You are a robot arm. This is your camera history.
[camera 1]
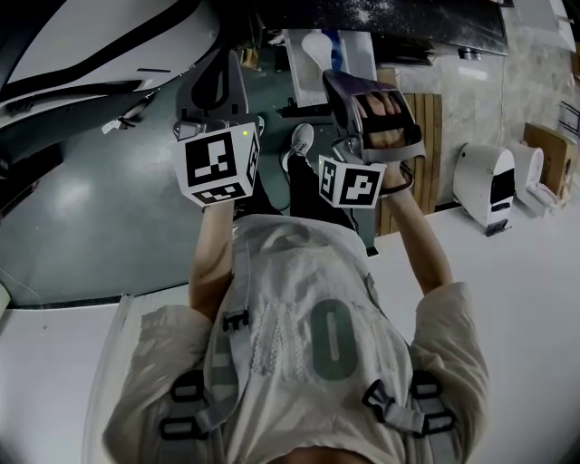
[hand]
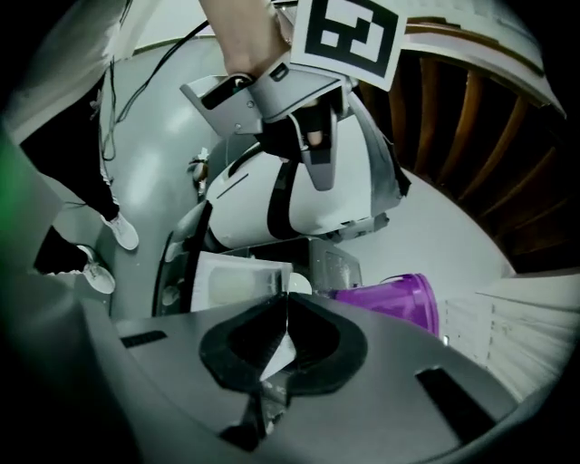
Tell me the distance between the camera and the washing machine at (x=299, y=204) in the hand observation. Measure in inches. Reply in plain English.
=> The camera is 17.2in from the washing machine at (x=299, y=204) in the hand observation.
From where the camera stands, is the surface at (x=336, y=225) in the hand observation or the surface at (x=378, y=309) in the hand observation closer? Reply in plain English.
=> The surface at (x=378, y=309) in the hand observation is closer.
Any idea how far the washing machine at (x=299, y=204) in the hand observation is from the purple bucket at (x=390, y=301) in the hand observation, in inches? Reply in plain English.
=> ~13.9in
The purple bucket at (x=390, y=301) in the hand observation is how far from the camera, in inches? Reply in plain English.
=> I'd say 6.7in.
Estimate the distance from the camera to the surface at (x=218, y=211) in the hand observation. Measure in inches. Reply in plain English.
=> The depth is 22.5in.
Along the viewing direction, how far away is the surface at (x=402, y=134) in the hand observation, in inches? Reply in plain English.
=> Approximately 38.0in.
